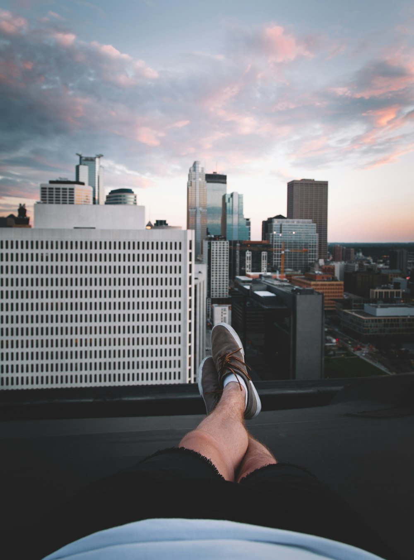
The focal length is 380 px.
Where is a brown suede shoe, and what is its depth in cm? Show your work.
Location: (233, 364)
Edges: (215, 325), (256, 415)
Apparent size = sqrt((256 - 215)**2 + (415 - 325)**2) = 99 px
True size ~ 25.4 cm
Distance from the camera = focal length * true size / apparent size = 380 * 25.4 / 99 = 97.5 cm
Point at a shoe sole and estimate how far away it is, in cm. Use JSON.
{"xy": [242, 352], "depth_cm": 101.8}
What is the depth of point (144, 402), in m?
1.032
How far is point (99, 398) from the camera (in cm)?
103.8
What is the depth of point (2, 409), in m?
0.986
